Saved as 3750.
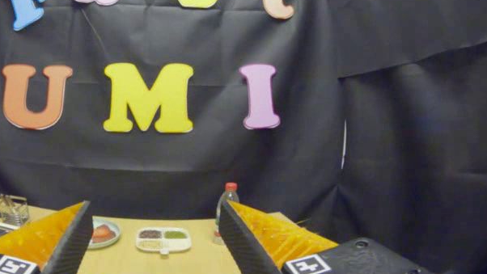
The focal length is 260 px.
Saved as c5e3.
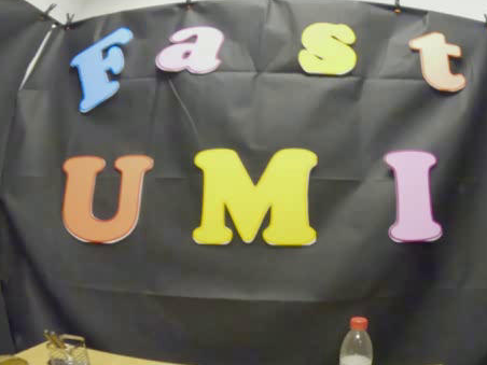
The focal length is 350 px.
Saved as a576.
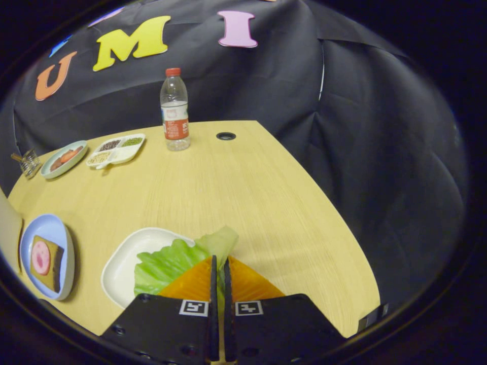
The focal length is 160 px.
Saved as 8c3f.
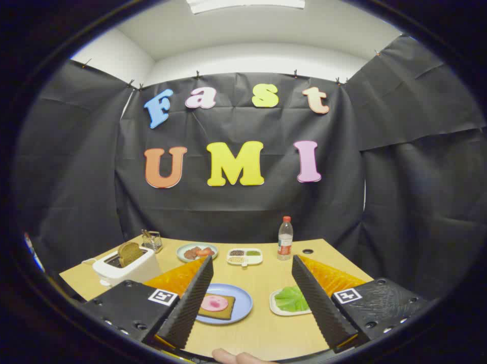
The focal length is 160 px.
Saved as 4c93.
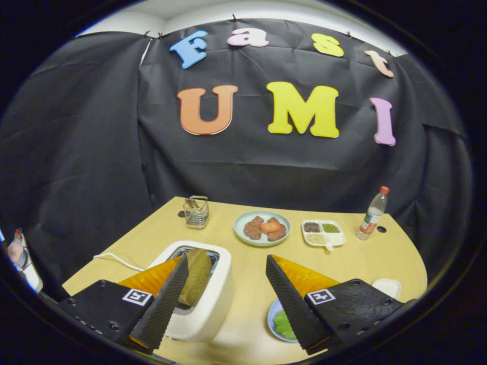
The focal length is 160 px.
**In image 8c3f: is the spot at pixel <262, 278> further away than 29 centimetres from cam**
yep

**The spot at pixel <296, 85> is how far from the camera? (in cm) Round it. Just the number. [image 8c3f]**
103

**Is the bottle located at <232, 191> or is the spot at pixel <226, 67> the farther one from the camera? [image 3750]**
spot at pixel <226, 67>

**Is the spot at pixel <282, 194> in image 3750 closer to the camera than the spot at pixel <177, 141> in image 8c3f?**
nope

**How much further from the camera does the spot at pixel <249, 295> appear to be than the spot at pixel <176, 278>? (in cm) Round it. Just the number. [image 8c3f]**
26

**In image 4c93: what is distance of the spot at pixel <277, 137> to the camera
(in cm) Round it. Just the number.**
75

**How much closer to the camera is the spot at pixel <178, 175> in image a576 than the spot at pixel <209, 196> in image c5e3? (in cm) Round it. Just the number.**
71

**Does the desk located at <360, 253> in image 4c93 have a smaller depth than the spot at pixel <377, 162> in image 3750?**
yep

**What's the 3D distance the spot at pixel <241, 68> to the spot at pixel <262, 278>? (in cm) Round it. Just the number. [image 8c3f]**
161

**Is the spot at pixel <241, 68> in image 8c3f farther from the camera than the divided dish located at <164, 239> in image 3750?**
yep

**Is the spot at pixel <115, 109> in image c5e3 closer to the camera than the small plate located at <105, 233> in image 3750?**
nope

